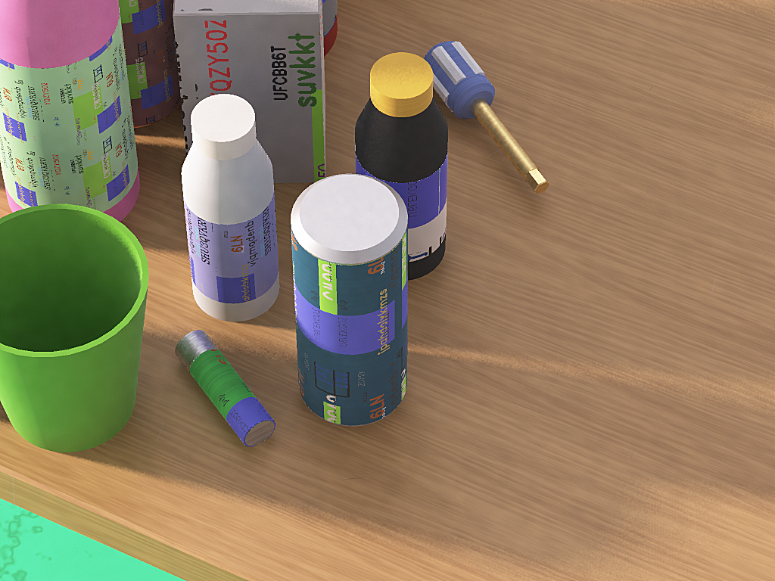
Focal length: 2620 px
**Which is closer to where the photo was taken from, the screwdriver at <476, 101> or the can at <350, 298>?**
can

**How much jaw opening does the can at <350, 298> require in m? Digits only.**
0.05

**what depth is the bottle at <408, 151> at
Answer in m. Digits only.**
1.25

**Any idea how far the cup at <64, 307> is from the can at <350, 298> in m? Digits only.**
0.17

